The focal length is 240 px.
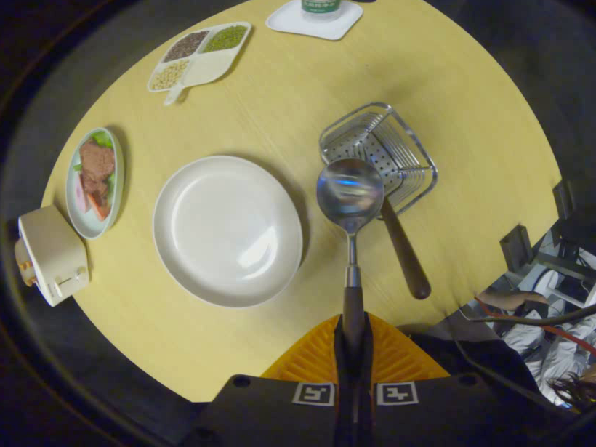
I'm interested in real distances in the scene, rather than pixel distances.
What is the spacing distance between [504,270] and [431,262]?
0.160 metres

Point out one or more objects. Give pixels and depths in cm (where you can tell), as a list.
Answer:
- dark brown handle (405,249)
- spoon (350,198)
- wire cutlery holder (378,151)
- white coaster (315,20)
- table (469,147): 25.7 cm
- plate (227,229): 30.3 cm

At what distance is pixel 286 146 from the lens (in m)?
0.285

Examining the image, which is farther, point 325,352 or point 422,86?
point 422,86

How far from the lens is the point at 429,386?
0.051 meters

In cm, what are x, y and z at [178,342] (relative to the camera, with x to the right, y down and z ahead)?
(-25.3, 25.3, 36.6)

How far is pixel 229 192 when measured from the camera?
0.293 meters

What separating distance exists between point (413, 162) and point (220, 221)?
10.18 inches

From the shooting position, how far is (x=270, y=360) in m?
0.346

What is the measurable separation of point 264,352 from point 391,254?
10.93 inches

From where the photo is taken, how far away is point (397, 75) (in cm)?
25.3

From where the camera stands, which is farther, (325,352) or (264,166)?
(264,166)

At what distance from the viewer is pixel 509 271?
0.916 ft

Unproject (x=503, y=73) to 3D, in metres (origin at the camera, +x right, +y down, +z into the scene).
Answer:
(0.342, -0.336, 0.222)

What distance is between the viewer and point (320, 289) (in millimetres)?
310

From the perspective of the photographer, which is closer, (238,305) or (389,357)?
(389,357)

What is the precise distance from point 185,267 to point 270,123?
0.811 ft

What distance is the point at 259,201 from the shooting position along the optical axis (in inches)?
11.46
